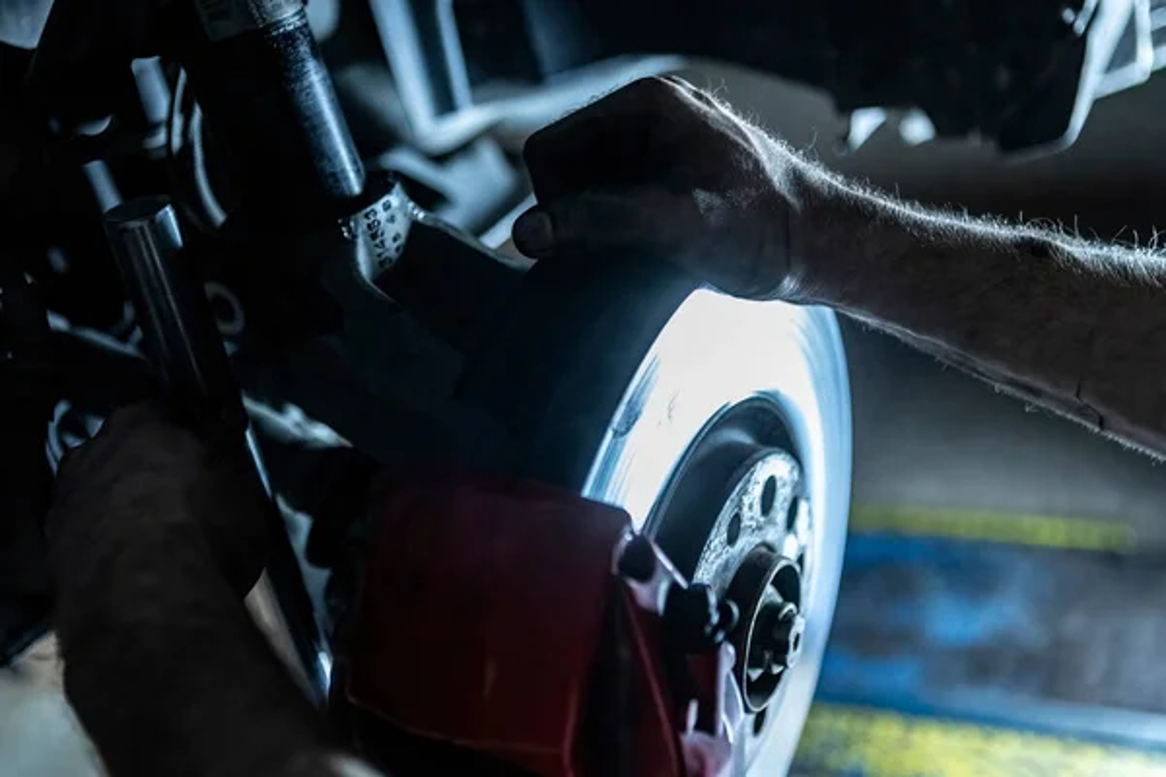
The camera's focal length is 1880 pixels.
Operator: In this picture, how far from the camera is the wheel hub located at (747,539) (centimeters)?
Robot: 101.0 centimeters.
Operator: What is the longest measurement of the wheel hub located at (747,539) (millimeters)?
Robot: 155 millimeters.
